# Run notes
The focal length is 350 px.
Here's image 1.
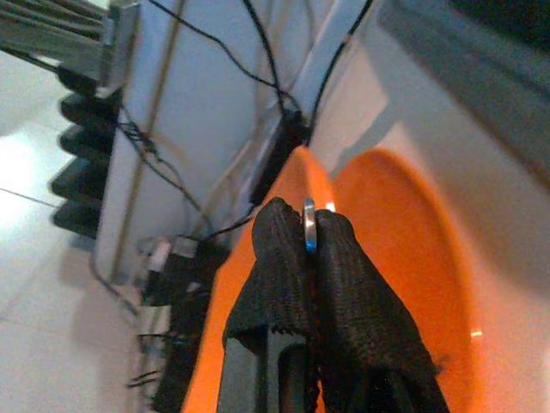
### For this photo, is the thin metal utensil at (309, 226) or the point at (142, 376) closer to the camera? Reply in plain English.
Between the thin metal utensil at (309, 226) and the point at (142, 376), the one that comes first in depth is the thin metal utensil at (309, 226).

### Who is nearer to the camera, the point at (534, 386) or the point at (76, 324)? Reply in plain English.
Of the two, the point at (534, 386) and the point at (76, 324), the one nearest the camera is the point at (534, 386).

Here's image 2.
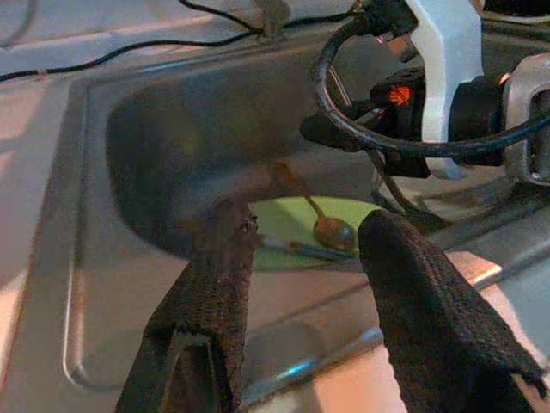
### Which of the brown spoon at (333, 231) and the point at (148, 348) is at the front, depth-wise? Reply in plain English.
Comparing the brown spoon at (333, 231) and the point at (148, 348), the smaller distance from the camera belongs to the point at (148, 348).

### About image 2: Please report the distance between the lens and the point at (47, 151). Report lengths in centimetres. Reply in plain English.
Seen from the camera, the point at (47, 151) lies at a depth of 25 cm.

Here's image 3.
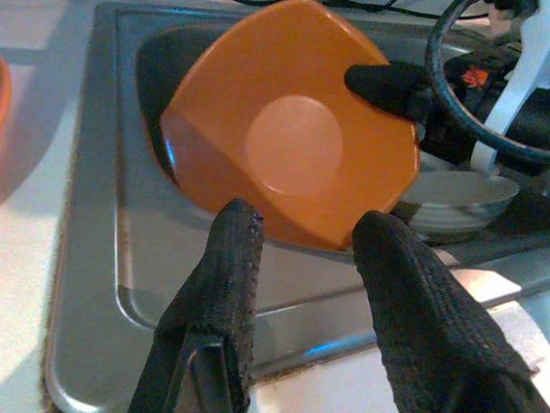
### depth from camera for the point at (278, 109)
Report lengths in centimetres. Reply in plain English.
The z-distance from the camera to the point at (278, 109) is 26 cm.

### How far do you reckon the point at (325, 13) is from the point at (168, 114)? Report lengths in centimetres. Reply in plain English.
The straight-line distance between the point at (325, 13) and the point at (168, 114) is 13 cm.

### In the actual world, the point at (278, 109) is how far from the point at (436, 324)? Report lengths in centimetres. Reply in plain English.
A straight line from the point at (278, 109) to the point at (436, 324) would be 23 cm long.

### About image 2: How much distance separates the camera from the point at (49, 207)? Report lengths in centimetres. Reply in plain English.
Seen from the camera, the point at (49, 207) lies at a depth of 19 cm.

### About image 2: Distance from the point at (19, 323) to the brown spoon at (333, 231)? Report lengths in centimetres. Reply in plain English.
The direct distance between the brown spoon at (333, 231) and the point at (19, 323) works out to 30 cm.

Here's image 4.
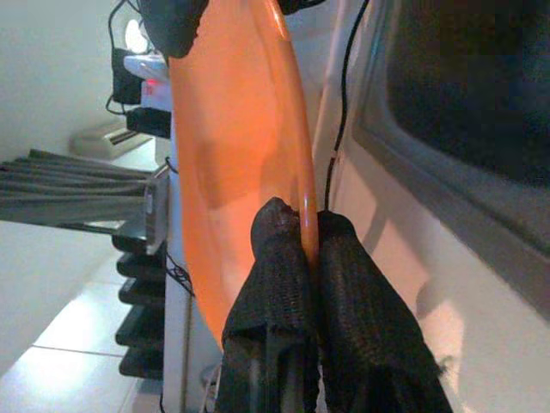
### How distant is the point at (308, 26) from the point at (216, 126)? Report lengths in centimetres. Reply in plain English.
Straight-line distance, the point at (216, 126) to the point at (308, 26): 29 cm.

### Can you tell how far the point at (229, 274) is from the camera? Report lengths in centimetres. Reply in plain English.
The camera is separated from the point at (229, 274) by 22 cm.

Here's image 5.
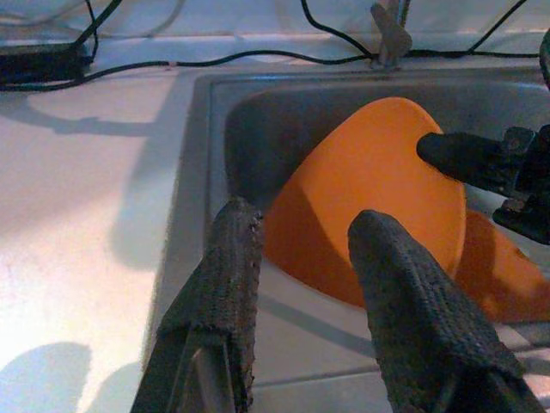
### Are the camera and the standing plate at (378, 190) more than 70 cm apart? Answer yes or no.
no

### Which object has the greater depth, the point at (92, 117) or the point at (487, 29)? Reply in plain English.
Looking at the point at (92, 117) and the point at (487, 29), the one further back is the point at (487, 29).

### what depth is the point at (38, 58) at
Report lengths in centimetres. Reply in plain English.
The camera depth at the point at (38, 58) is 38 cm.

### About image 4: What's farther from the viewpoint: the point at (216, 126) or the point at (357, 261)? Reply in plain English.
Of the point at (216, 126) and the point at (357, 261), the more remote from the camera is the point at (216, 126).

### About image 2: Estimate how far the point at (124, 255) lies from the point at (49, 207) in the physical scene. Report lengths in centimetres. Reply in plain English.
The 3D distance between the point at (49, 207) and the point at (124, 255) comes to 8 cm.

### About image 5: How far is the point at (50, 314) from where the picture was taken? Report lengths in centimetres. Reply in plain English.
The point at (50, 314) has a depth from the camera of 15 cm.

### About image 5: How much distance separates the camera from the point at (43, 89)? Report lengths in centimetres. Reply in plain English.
The point at (43, 89) is at a depth of 36 cm.

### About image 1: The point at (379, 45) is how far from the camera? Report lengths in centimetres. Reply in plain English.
In camera coordinates, the point at (379, 45) has a depth of 30 cm.

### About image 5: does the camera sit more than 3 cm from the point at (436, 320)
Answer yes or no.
yes

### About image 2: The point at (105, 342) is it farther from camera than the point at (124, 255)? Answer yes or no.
no

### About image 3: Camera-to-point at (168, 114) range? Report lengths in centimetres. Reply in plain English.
The camera sees the point at (168, 114) at a depth of 25 cm.

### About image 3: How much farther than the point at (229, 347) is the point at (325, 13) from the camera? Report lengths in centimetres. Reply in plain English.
The extra depth of the point at (325, 13) over the point at (229, 347) is 18 cm.

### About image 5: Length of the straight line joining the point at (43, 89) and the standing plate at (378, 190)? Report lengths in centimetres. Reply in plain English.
From the point at (43, 89) to the standing plate at (378, 190) it is 36 cm.

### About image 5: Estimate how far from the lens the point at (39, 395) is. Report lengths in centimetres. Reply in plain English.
The point at (39, 395) appears at a camera distance of 12 cm.

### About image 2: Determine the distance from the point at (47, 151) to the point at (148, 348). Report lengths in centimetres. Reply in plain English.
A string stretched from the point at (47, 151) to the point at (148, 348) would measure 24 cm.

